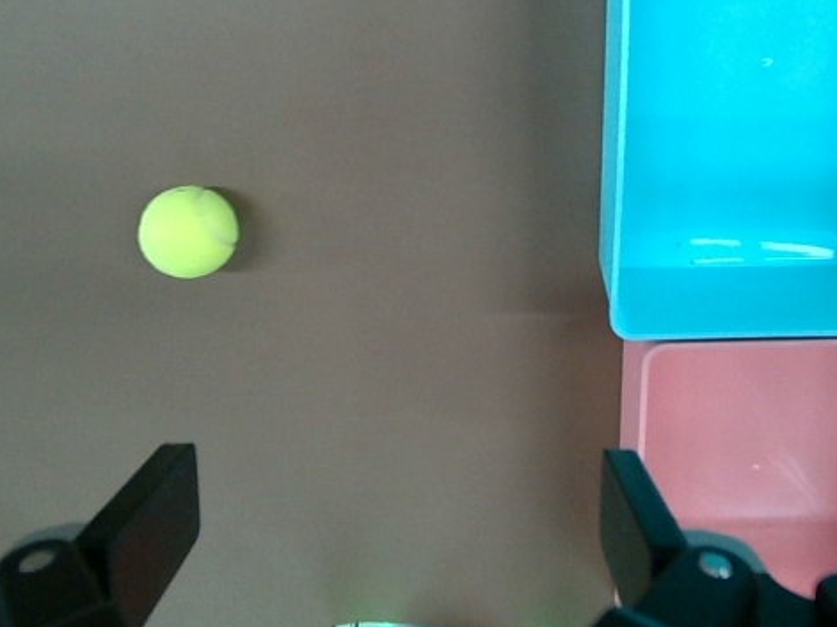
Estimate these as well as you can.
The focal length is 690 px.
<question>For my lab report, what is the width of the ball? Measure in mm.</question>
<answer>68mm</answer>
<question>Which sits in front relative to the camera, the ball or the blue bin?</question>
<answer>the blue bin</answer>
